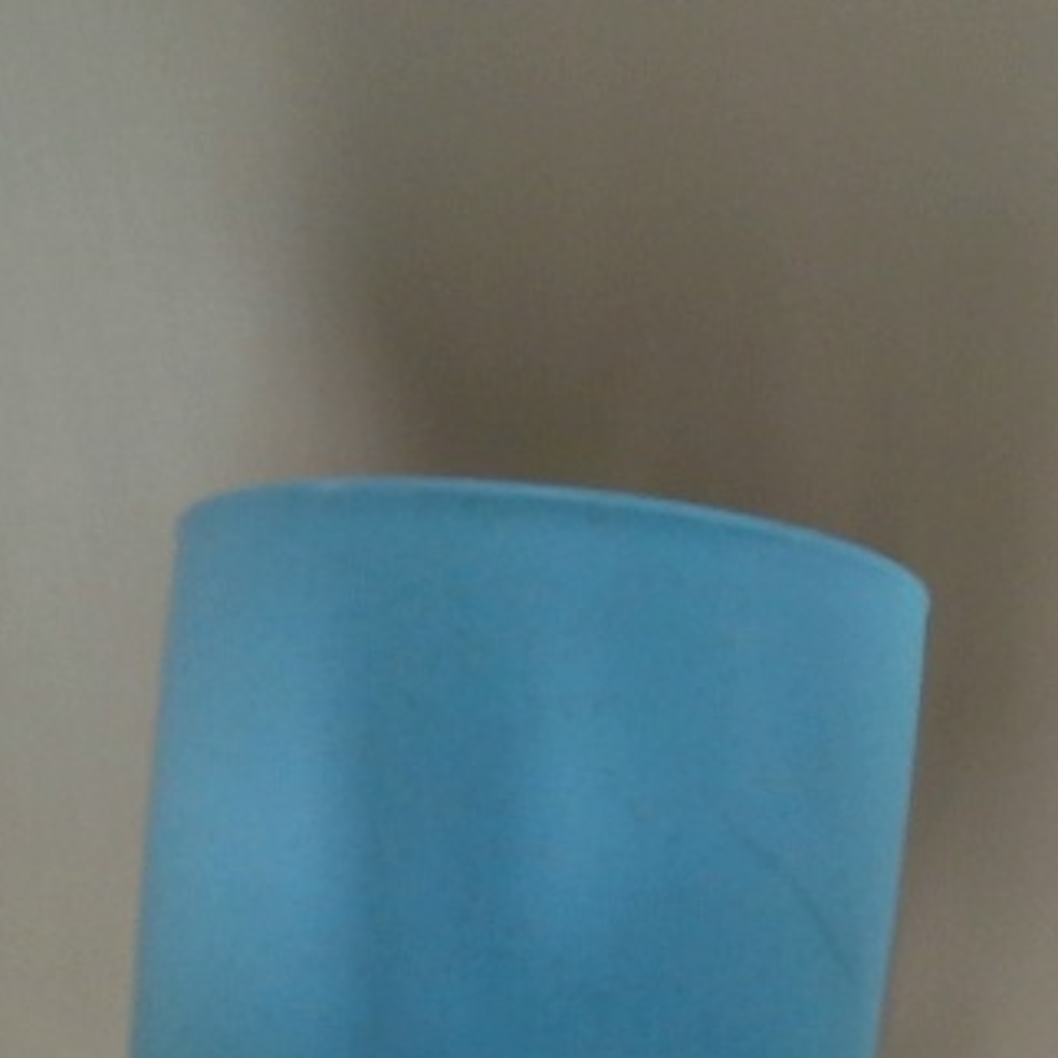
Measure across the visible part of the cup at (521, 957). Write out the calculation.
True span ≈ 6.9 cm
Edge pixels: (143, 923), (883, 990)
Span in the image = √((883 − 143)² + (990 − 923)²) = 743 px
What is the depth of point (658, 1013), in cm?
10.3
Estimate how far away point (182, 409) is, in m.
0.358
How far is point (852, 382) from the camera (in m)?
0.400
